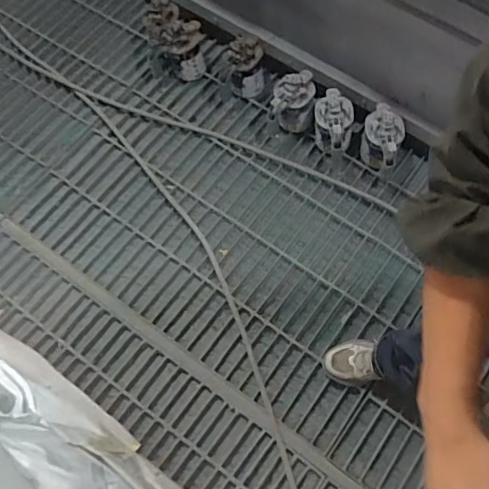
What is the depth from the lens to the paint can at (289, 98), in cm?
154.3
